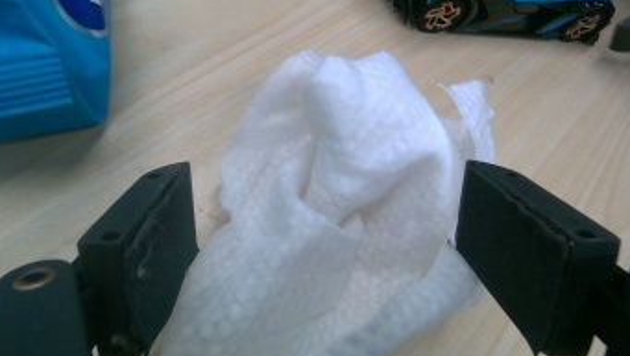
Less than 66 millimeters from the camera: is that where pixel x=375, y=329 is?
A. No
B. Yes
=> A
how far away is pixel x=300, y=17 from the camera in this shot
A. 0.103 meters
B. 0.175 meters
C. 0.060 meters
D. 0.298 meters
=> B
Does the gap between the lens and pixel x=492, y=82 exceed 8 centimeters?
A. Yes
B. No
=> A
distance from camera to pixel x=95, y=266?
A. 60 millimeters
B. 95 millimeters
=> A
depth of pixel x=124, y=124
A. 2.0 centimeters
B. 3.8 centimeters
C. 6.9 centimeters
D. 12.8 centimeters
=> D
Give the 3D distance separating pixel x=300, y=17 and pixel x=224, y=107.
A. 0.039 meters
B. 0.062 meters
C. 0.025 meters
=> B
